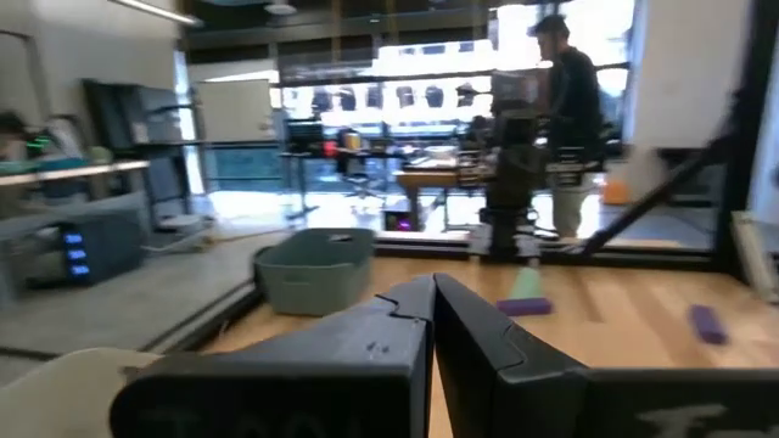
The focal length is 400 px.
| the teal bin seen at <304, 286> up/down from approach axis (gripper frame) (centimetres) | 20.7 down |
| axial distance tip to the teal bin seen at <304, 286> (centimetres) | 37.6 |
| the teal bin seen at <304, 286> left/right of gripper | left |
